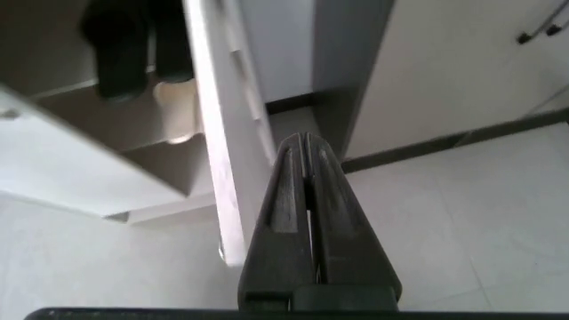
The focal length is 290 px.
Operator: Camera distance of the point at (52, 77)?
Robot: Roughly 46.9 centimetres.
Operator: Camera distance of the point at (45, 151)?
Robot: Roughly 49.4 centimetres.
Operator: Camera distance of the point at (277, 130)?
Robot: Roughly 113.4 centimetres.
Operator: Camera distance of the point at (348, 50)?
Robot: Roughly 56.0 centimetres.
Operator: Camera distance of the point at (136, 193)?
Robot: Roughly 77.9 centimetres.
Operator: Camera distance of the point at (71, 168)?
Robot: Roughly 56.7 centimetres.
